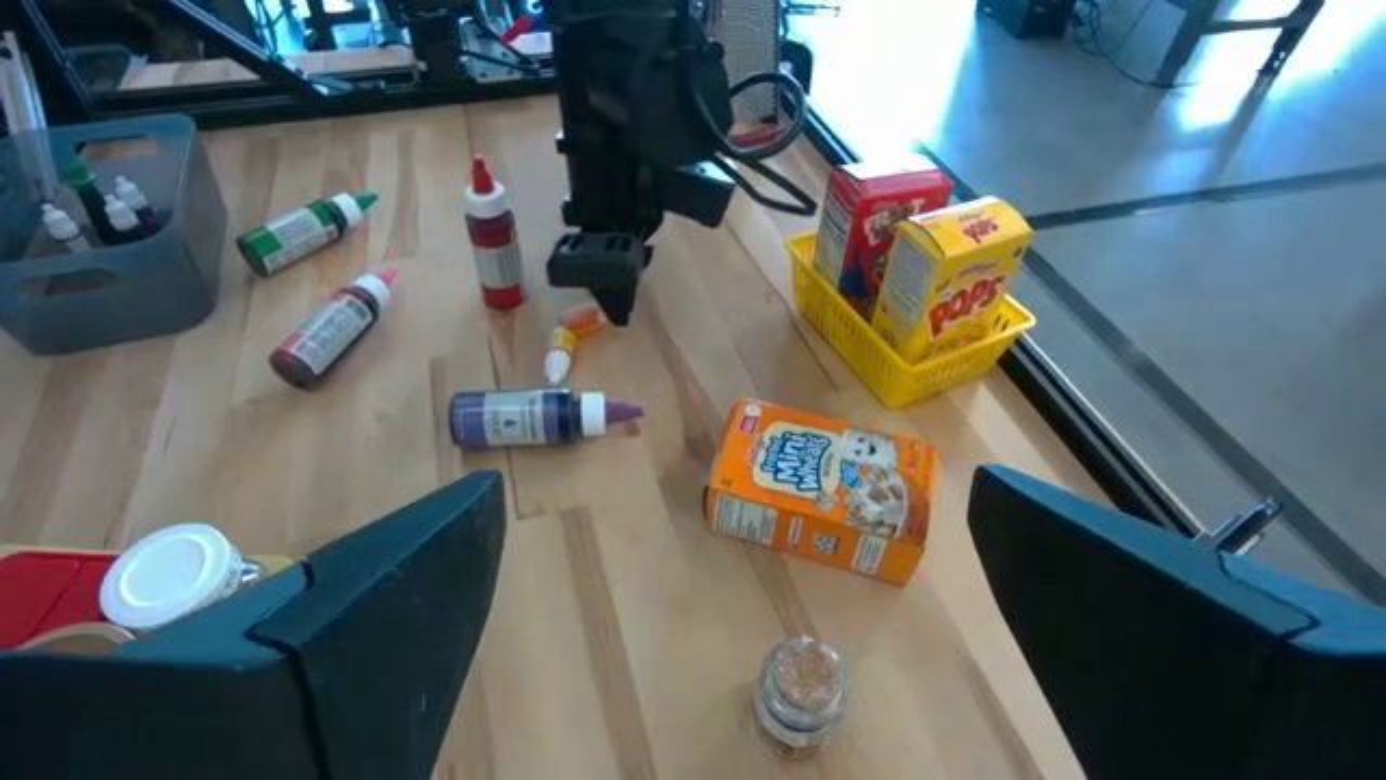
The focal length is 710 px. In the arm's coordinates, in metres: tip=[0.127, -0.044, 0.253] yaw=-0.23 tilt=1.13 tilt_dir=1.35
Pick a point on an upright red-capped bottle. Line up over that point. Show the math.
Upright red-capped bottle: at (492, 228)
Going straight down, the gripper lands: below the picture
Error right in the picture ≈ -0.152 m
Error up in the picture ≈ 0.362 m
Picture right, in the arm's axes = (cos(yaw), sin(yaw)) = (cos(-0.23), sin(-0.23)) = (0.974, -0.228)
Picture up, in the arm's axes = (-sin(yaw), cos(yaw)) = (0.228, 0.974)
Move = error right * picture right + error up * picture up = -0.152 * (0.974, -0.228) + 0.362 * (0.228, 0.974) = (-0.066, 0.387) m
Target = tip + move = (0.127, -0.044) + (-0.066, 0.387) = (0.061, 0.343) m
Distance to move = sqrt((-0.066)^2 + 0.387^2) = 0.393 m
Lined up before moving (within 0.02 m)? 0.393 >= 0.02, so no
